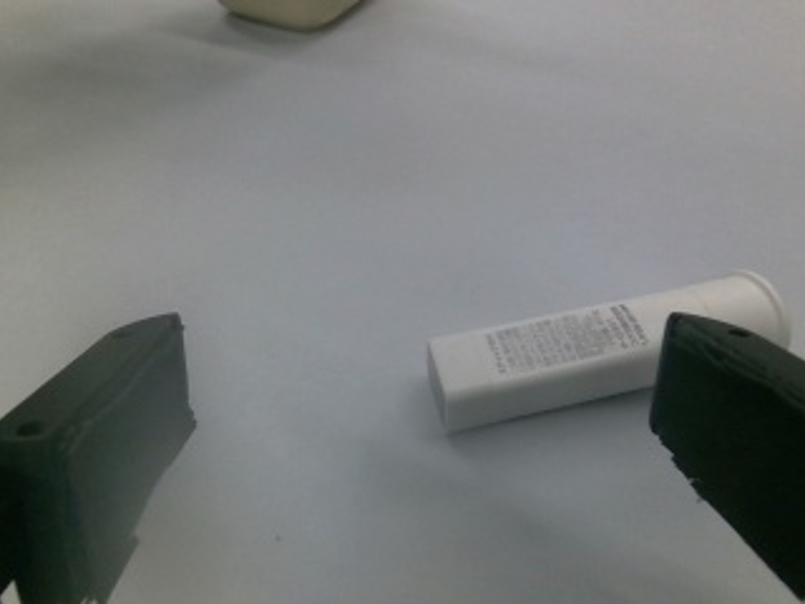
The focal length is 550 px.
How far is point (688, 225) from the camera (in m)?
0.190
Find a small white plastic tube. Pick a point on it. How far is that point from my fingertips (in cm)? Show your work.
Where the fingertips would meet: pixel (414, 333), depth ≈ 11.2 cm
Small white plastic tube: pixel (514, 371), depth ≈ 13.3 cm
Forward = object depth − fingertip depth = 13.3 − 11.2 = 2.1 cm
Right of the fingertips ≈ 2.6 cm
Down from the fingertips ≈ 1.0 cm
Distance = √(forward² + right² + down²) = √(2.1² + 2.6² + 1.0²) = 3.5 cm
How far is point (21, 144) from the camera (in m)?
0.243
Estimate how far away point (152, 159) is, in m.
0.231
